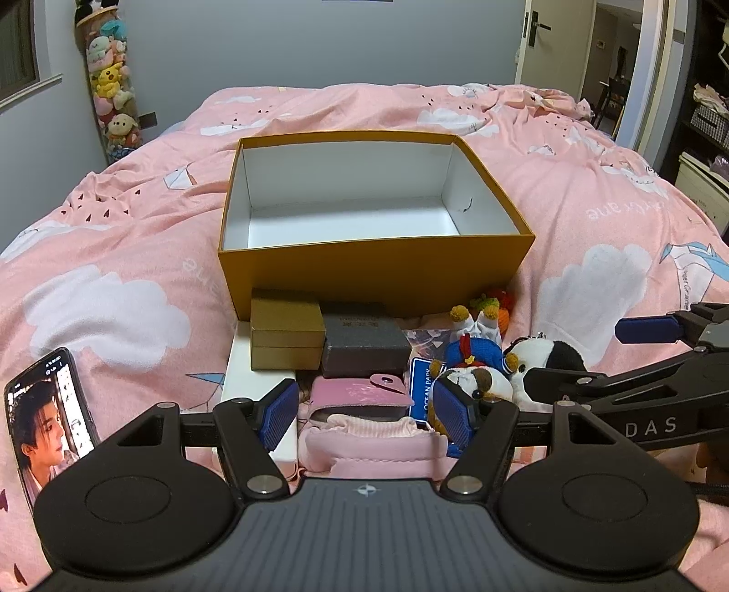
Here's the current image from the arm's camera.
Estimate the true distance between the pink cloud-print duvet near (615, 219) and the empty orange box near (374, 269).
~0.267 m
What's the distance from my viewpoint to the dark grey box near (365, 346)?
~0.272 m
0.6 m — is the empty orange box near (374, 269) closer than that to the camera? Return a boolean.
true
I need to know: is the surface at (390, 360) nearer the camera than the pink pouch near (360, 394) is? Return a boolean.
false
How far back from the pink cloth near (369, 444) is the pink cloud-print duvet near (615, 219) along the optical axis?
~0.125 m
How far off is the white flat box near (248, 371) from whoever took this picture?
~0.262 m
